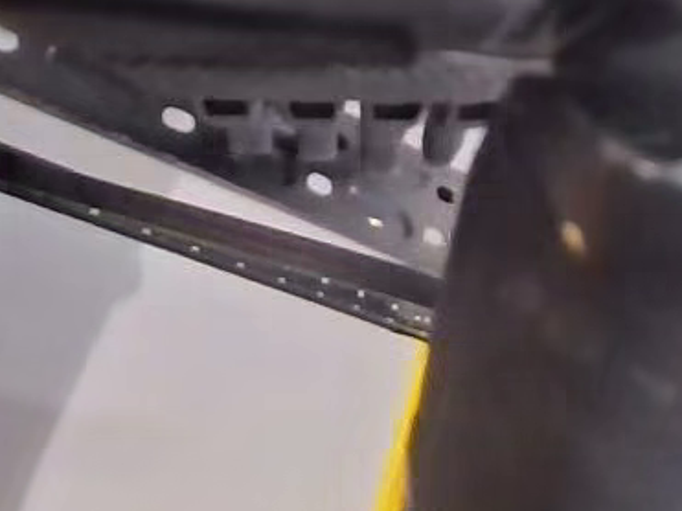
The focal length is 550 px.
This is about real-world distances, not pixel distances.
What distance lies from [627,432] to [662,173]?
0.025 meters

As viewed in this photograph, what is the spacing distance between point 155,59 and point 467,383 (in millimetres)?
55

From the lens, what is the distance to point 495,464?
6.4 centimetres

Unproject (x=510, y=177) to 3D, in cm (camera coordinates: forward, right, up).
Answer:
(5.8, 1.8, 0.8)

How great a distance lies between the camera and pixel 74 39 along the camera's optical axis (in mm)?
64

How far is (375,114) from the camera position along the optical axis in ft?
0.265

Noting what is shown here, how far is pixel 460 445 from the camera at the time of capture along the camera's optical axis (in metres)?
0.069

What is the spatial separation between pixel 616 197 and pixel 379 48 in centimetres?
3.0

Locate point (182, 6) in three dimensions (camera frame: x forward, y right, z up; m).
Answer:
(0.055, -0.016, 0.025)

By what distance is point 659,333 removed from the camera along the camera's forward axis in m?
0.050

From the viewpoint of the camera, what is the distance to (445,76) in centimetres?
6.5

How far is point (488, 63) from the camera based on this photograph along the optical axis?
6.1 centimetres

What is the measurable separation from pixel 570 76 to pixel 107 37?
5.2 cm

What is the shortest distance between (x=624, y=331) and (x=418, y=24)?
0.037m

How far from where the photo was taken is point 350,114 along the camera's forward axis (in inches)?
7.49

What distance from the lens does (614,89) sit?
0.053 m

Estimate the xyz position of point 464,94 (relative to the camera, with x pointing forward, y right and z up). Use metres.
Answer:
(0.068, 0.016, 0.021)
